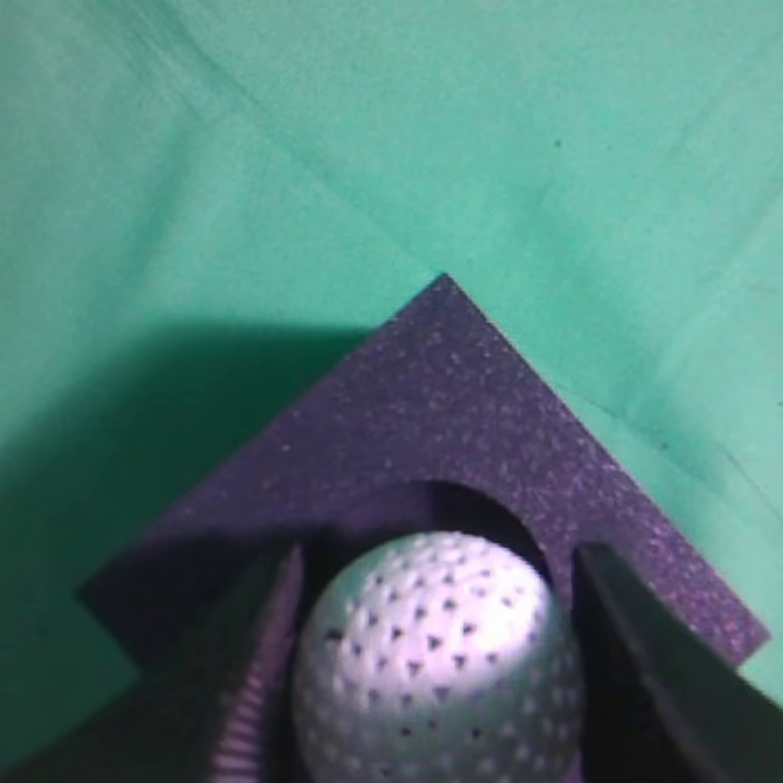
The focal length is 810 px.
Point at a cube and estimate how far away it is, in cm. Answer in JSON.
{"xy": [454, 399], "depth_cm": 13.4}
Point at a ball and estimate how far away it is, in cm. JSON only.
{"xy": [437, 671], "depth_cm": 9.4}
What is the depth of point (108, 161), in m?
0.226
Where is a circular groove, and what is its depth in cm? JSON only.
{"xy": [446, 499], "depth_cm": 13.1}
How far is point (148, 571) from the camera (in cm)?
13.1
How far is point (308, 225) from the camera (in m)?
0.223
